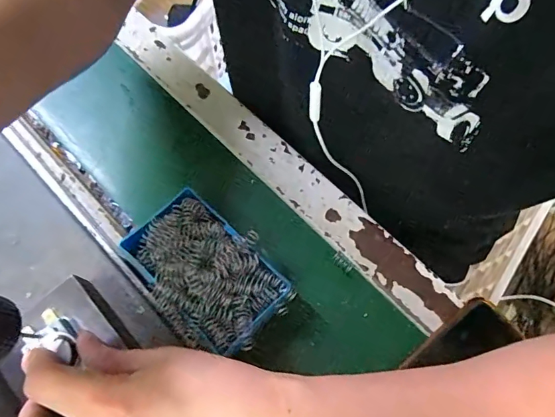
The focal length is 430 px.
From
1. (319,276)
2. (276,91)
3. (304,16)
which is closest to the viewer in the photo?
(304,16)

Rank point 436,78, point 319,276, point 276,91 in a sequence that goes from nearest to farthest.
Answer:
point 436,78
point 319,276
point 276,91

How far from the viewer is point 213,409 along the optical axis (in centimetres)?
20.5

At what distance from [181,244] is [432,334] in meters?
0.192

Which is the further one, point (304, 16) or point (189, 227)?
point (189, 227)

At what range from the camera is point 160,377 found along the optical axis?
0.213m

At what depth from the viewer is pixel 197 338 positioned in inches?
11.52

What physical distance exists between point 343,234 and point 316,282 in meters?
0.044

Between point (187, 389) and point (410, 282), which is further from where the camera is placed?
point (410, 282)

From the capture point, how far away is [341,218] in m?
0.353

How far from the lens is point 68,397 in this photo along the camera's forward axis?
0.202 meters

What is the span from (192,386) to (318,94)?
17.9 centimetres

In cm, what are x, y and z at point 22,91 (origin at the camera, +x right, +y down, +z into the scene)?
(-14.0, -6.4, 23.8)

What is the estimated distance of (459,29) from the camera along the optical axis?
0.702ft

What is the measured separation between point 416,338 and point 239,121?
0.230 metres

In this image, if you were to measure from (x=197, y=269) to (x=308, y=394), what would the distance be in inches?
4.77

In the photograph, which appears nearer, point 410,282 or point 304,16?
point 304,16

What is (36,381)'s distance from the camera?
0.691ft

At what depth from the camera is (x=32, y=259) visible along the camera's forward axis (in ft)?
1.025

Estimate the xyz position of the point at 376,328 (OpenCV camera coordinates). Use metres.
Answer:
(0.075, 0.090, 0.327)

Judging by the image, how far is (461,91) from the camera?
0.787 ft

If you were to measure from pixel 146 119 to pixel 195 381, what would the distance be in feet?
0.853

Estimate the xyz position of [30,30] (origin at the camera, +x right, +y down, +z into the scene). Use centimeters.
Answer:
(-13.4, -9.7, 23.6)
